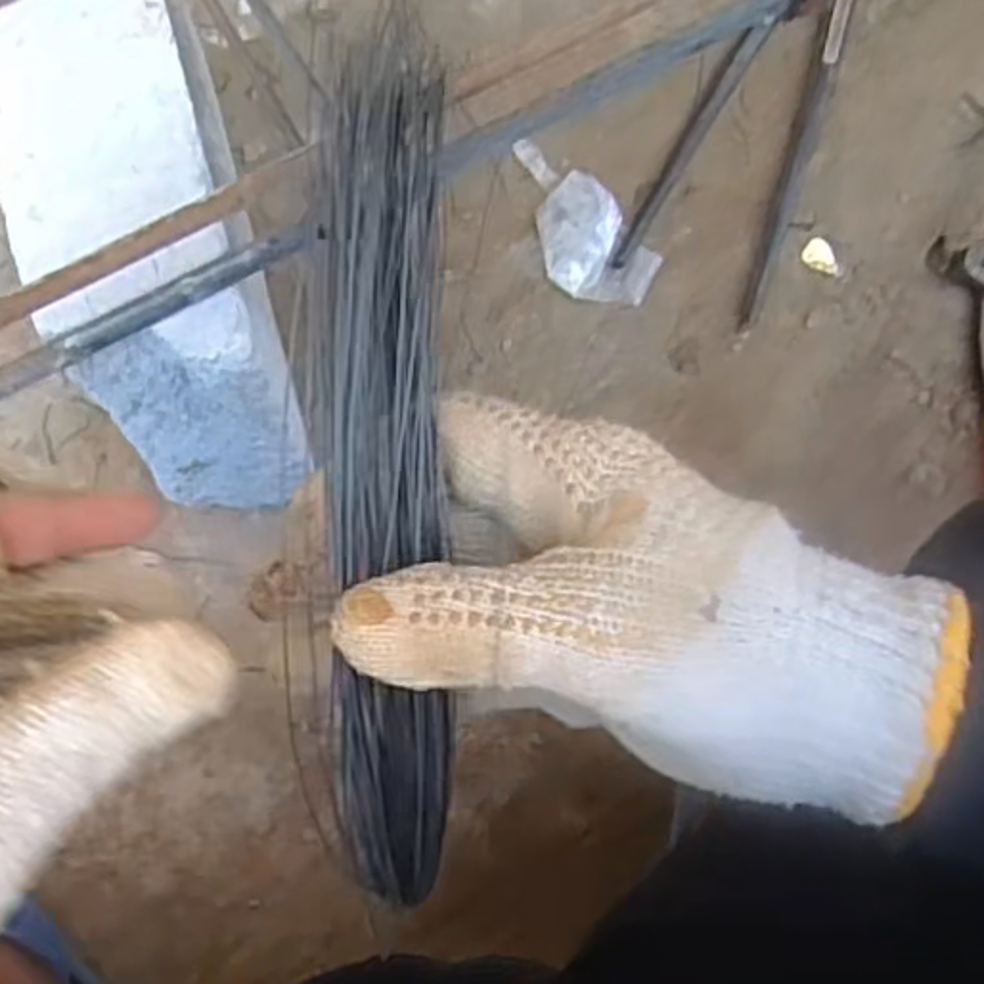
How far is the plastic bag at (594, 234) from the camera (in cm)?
57.8
